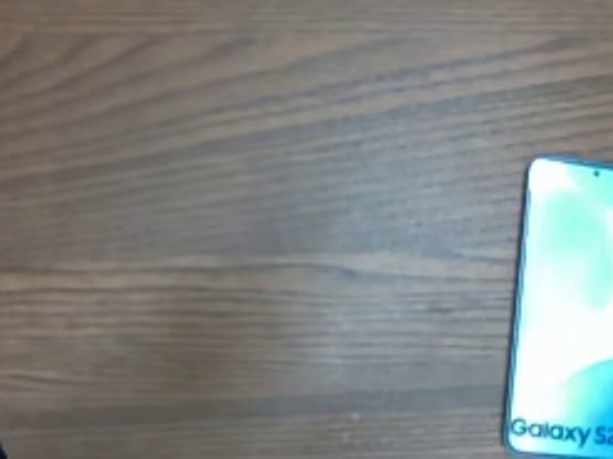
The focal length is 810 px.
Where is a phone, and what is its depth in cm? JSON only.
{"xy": [591, 204], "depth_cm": 44.3}
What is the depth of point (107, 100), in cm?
42.3
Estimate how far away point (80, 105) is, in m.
0.421
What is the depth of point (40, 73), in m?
0.421
